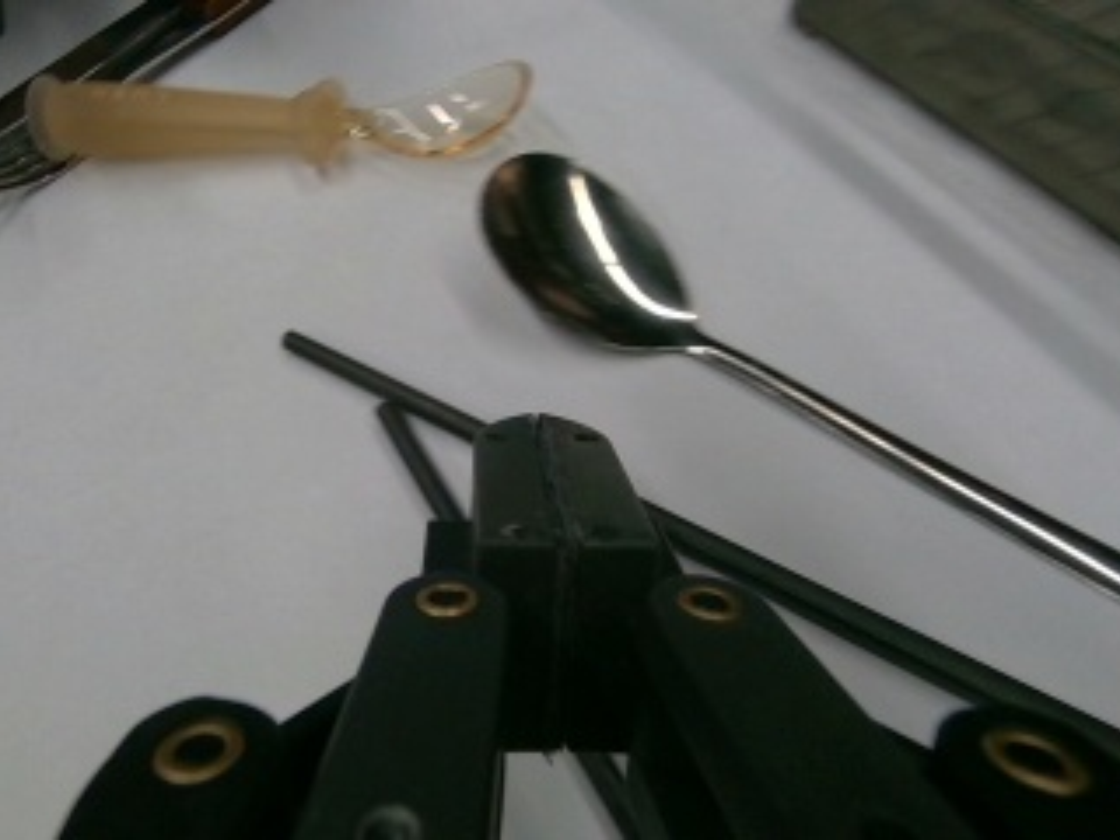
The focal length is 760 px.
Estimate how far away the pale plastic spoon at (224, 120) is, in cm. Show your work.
Physical span ≈ 12.5 cm
Edge pixels: (29, 128), (519, 109)
Span in pixels = sqrt((519 - 29)^2 + (128 - 109)^2) = 490 px
Distance from the camera = focal length * physical span / span in pixels = 760 * 12.5 / 490 = 19.4 cm
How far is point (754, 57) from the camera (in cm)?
19.8
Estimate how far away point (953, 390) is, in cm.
14.1
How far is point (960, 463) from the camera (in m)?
0.13
